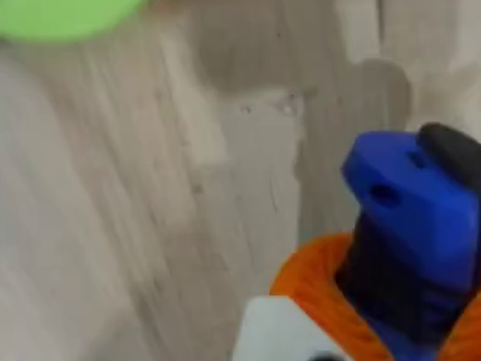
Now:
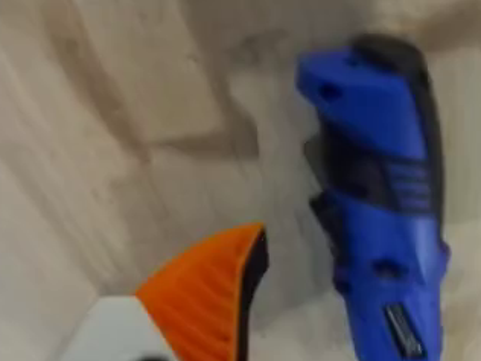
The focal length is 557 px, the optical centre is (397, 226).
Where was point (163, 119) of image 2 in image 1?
[217, 156]
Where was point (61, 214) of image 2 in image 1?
[122, 232]
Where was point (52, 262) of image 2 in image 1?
[105, 276]
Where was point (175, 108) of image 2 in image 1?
[227, 148]
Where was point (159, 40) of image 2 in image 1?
[223, 93]
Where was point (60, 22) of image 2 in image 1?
[151, 75]
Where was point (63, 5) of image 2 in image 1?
[156, 63]
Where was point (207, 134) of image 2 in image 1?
[250, 170]
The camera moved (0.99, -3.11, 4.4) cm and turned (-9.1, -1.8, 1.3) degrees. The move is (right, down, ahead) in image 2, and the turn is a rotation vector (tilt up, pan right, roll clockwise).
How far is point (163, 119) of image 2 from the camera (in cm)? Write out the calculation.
Match in image 1: (217, 156)
Lens distortion: small
With the camera's turn undone = (217, 156) rotated by (9.1, 1.8, -1.3) degrees = (228, 69)
Shift in x = 228 - 163 = 65 px
Pixels from centre = 228 - 397 = -169 px
Depth = (focal length · move right - pixels from centre · move ahead) / shift = (557 · 0.99 - (-169) · 4.4) / 65 = (551.43 - (-743.6)) / 65 = 1295.03 / 65 = 19.9 cm
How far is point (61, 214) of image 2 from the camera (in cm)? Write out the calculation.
Match in image 1: (122, 232)
Lens distortion: small
With the camera's turn undone = (122, 232) rotated by (9.1, 1.8, -1.3) degrees = (140, 150)
Shift in x = 140 - 61 = 79 px
Pixels from centre = 140 - 397 = -257 px
Depth = (focal length · move right - pixels from centre · move ahead) / shift = (557 · 0.99 - (-257) · 4.4) / 79 = (551.43 - (-1130.8)) / 79 = 1682.23 / 79 = 21.3 cm
